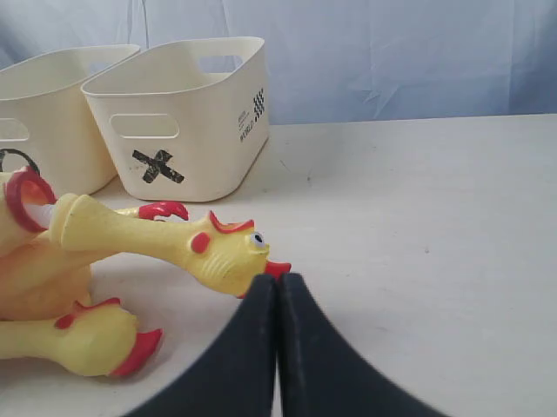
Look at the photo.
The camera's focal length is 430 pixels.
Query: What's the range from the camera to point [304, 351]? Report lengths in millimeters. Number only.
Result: 78
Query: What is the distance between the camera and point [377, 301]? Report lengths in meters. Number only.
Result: 0.362
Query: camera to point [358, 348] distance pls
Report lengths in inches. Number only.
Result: 12.8
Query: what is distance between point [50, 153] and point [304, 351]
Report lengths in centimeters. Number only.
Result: 52.7
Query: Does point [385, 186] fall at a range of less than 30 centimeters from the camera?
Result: No
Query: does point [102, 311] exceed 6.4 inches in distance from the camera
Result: Yes
